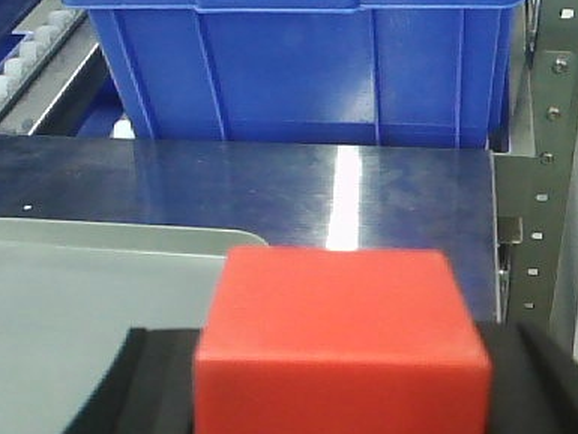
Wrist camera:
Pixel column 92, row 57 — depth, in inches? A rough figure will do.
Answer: around 31 in
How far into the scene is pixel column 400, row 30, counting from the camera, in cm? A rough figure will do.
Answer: around 53 cm
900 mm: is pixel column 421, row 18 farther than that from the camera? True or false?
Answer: false
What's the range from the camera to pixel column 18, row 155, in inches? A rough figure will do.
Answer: around 25 in
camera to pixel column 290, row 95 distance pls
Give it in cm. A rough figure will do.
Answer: around 60 cm
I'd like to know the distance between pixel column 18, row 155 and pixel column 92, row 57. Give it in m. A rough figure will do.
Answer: around 0.18 m
